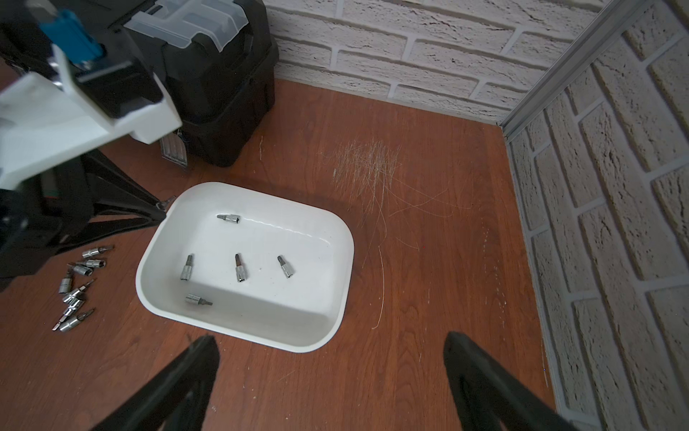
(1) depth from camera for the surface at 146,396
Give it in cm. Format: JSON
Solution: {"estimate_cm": 6.5}
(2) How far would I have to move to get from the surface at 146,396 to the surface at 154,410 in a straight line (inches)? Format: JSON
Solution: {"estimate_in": 0.2}
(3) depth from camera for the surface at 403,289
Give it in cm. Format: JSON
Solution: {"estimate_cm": 36.6}
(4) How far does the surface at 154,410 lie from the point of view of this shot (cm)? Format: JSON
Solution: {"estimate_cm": 6.1}
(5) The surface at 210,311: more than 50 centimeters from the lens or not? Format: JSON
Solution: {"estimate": false}
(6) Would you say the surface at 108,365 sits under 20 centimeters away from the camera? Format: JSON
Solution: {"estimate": false}
